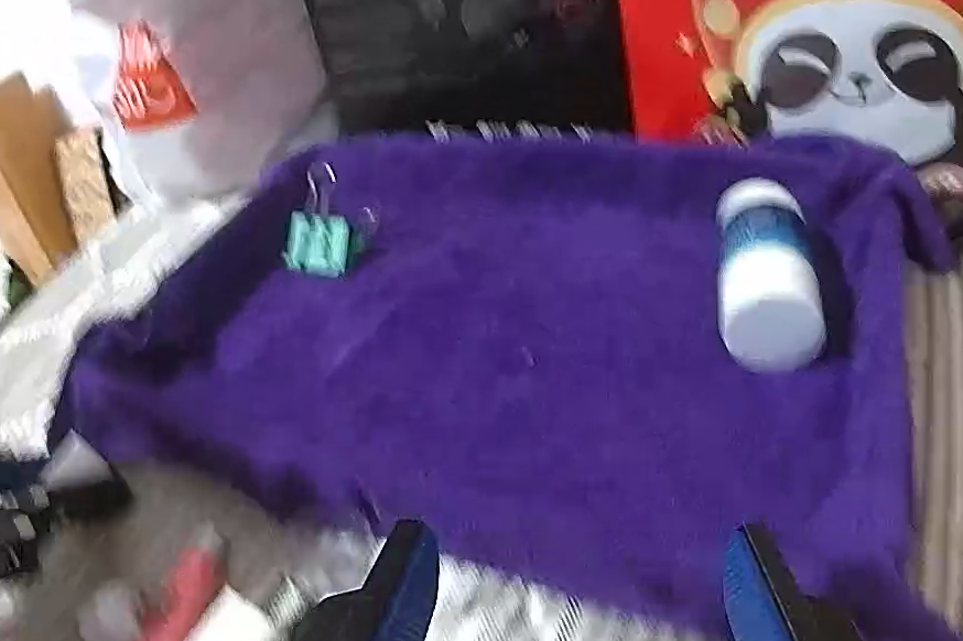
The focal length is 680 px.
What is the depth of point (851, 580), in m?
0.143
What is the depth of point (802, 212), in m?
0.284
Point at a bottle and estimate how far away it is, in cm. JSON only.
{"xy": [771, 304], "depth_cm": 22.0}
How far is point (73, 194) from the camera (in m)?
0.720
